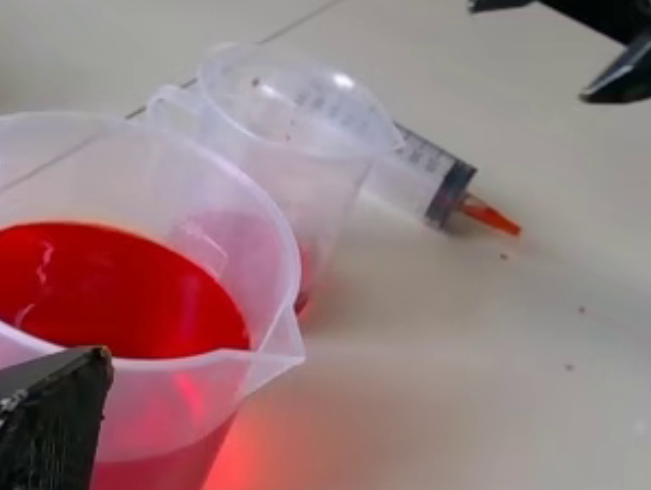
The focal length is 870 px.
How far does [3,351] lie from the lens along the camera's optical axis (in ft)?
0.579

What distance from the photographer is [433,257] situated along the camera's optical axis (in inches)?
17.15

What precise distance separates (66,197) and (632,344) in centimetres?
30.3

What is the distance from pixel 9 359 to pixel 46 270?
0.078 metres

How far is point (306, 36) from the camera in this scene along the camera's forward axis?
0.585 metres

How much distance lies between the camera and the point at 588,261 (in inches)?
19.02

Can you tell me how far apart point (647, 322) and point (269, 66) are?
0.247 m

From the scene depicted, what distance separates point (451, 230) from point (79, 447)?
0.384 m

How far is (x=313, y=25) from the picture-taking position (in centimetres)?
60.2

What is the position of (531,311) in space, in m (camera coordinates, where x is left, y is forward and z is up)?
(-0.102, 0.427, -0.034)

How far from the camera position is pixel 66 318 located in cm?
25.8

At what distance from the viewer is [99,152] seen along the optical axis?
24.6 cm

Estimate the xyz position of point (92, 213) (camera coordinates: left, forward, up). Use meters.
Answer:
(0.069, 0.256, 0.009)

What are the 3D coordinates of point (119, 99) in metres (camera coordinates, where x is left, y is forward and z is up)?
(0.107, 0.448, 0.074)

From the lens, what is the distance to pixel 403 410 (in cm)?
34.2

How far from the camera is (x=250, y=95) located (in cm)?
35.7

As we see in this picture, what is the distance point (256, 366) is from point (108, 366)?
92 millimetres
